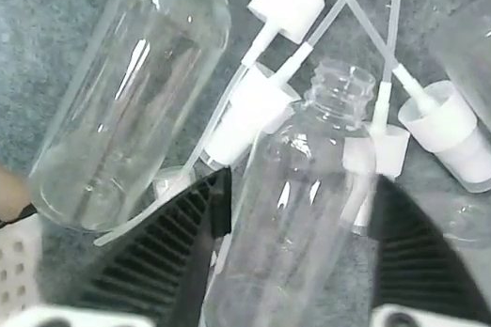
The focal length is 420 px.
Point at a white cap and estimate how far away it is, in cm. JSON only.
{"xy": [447, 132], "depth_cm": 15.3}
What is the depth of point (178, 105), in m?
0.17
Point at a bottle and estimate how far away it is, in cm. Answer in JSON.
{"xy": [159, 40], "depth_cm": 16.5}
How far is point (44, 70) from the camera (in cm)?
17.7
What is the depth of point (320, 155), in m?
0.14
